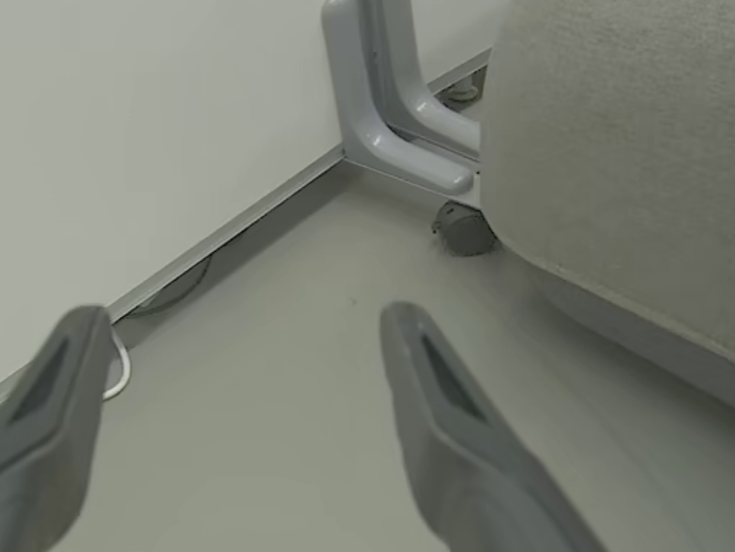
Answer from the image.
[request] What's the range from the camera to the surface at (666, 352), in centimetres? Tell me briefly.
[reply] 53.4 centimeters or so.
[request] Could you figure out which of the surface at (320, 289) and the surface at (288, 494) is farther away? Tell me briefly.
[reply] I think the surface at (320, 289).
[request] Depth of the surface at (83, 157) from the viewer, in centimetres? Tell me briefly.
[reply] Roughly 55.9 centimeters from the viewpoint.
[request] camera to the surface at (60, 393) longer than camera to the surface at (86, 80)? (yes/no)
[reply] no
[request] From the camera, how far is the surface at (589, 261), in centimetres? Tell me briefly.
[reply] The surface at (589, 261) sits about 51.5 centimeters away.
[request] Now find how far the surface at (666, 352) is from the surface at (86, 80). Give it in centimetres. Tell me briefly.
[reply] Roughly 48.0 centimeters.
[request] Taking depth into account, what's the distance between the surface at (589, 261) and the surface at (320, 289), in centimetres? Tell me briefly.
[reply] 30.0 centimeters
